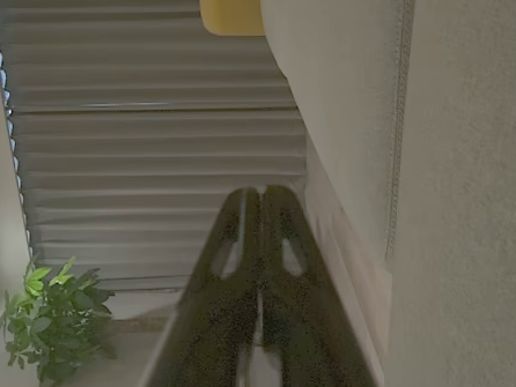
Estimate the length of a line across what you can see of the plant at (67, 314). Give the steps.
Physical size ≈ 69.8 cm
Endpoints: (10, 358), (101, 289)
Size in pixels = sqrt((101 - 10)^2 + (358 - 289)^2) = 114 px
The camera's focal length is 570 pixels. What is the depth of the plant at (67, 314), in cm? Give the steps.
Distance = focal length * physical size / size in pixels = 570 * 69.8 / 114 = 349.0 cm
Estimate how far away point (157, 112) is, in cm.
385.1
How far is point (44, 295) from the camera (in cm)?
349.2
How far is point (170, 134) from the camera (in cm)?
391.0
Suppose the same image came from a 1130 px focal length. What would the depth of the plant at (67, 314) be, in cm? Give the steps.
Distance = focal length * physical size / size in pixels = 1130 * 69.8 / 114 = 691.9 cm
